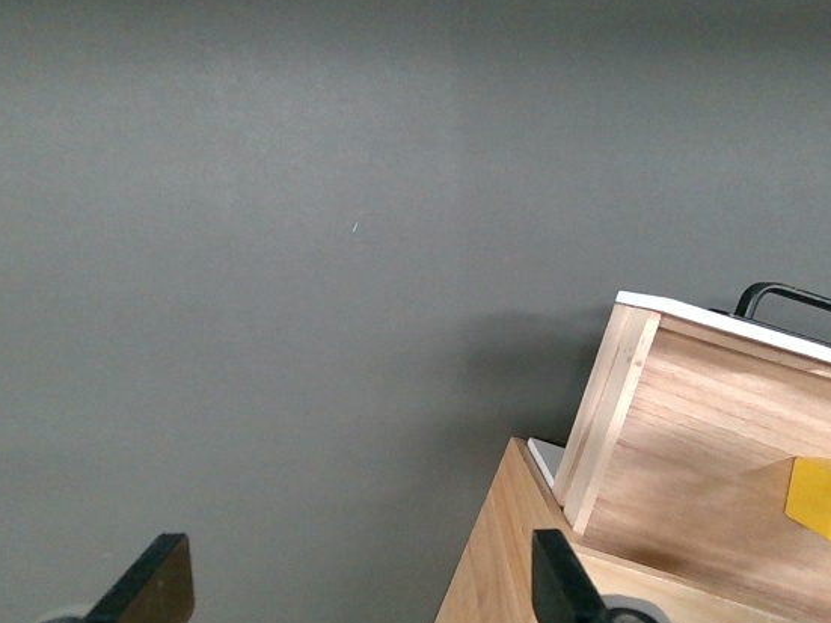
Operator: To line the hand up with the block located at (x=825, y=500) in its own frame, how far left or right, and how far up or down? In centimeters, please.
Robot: 32.2 centimeters to the right, 7.2 centimeters down
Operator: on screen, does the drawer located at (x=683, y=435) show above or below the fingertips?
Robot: above
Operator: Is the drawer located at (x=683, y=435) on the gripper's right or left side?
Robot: right
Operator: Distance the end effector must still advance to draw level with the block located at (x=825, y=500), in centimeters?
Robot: 25.7 centimeters
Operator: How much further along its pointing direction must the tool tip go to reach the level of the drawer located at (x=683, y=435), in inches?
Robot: 11.4 inches
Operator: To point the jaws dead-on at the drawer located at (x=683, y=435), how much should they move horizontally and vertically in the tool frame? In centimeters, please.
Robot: 23.1 centimeters to the right, 3.1 centimeters down
